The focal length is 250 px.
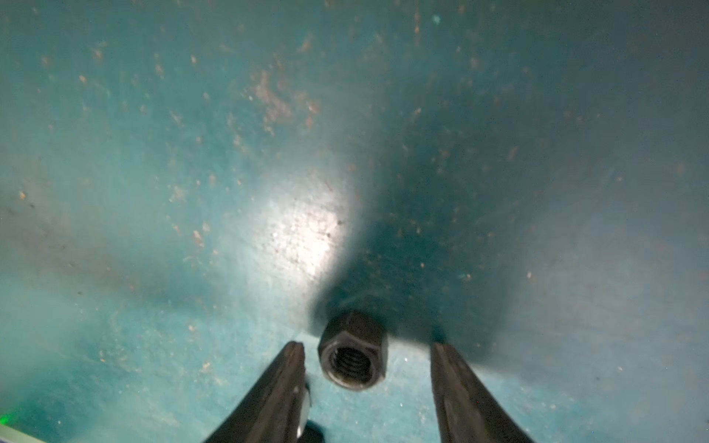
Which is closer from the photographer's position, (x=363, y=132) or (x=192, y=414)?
(x=363, y=132)

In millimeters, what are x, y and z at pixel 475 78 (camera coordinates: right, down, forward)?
(30, -35, 67)

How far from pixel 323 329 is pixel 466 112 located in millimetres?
90

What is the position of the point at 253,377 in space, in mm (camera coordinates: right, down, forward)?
(-52, 72, 119)

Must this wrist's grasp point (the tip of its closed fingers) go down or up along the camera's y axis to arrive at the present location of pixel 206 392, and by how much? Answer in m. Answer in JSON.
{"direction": "down", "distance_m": 0.035}

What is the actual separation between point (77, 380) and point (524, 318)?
0.782 ft

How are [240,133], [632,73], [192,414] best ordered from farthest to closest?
[192,414], [240,133], [632,73]

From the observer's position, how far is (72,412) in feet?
0.522

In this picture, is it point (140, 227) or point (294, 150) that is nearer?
point (294, 150)

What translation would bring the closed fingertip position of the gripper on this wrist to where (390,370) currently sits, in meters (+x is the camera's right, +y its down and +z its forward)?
(0.011, 0.009, 0.008)

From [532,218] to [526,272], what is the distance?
0.017 meters

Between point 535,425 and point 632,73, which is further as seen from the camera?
point 535,425

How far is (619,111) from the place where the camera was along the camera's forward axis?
0.064 m

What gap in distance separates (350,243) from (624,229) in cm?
8.2

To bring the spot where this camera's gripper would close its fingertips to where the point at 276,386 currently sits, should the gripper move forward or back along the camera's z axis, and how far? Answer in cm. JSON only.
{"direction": "back", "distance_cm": 2.6}

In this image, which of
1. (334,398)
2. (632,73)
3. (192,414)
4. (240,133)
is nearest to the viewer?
(632,73)

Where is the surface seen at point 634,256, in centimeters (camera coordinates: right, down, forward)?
(8.0, 1.1, 7.3)

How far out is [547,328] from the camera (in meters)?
0.085

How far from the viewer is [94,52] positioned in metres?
0.083

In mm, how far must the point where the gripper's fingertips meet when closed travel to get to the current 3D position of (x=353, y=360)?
4

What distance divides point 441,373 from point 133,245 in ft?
0.437

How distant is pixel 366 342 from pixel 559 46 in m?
0.098

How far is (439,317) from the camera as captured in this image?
0.091 meters

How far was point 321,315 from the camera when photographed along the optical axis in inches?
3.95

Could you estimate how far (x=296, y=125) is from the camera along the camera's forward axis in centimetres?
7.9

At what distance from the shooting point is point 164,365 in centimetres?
12.8

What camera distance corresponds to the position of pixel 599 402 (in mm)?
90
